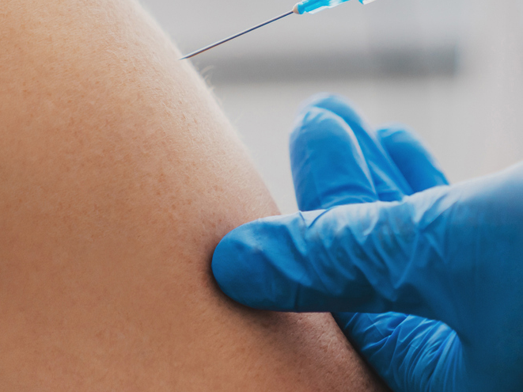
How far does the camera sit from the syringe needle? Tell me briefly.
Relative to the camera, the syringe needle sits at a depth of 26.1 centimetres.
